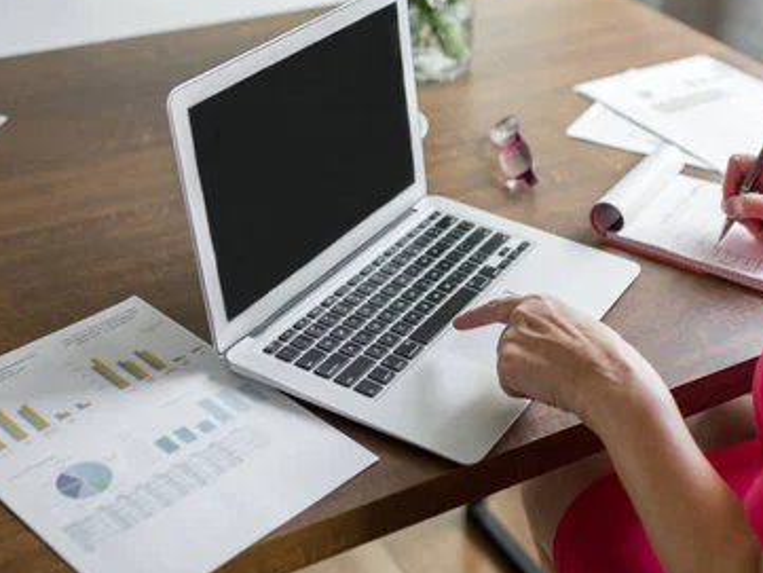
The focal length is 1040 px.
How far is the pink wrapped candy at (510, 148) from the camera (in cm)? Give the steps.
Opposite edges: (505, 116), (526, 186)
Real size ≈ 9.3 cm
Size in pixels = √((526 − 505)² + (186 − 116)²) = 73 px
Distance = focal length × real size / size in pixels = 1040 × 9.3 / 73 = 132.5 cm
